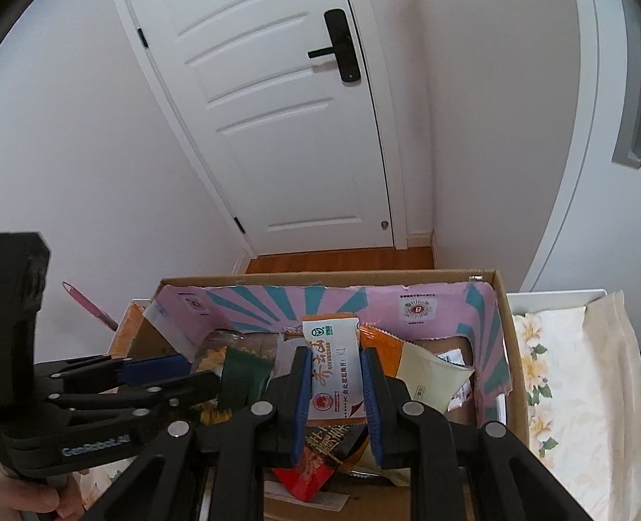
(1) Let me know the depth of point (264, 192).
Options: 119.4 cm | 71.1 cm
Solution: 119.4 cm
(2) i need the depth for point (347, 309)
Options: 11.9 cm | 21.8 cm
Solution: 21.8 cm
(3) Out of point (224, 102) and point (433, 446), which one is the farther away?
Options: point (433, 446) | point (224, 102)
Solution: point (224, 102)
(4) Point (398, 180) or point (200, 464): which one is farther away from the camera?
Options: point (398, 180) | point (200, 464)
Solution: point (398, 180)
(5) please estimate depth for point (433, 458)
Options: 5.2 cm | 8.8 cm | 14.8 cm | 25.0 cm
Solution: 5.2 cm
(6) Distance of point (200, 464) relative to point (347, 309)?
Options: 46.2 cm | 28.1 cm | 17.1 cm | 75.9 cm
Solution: 17.1 cm
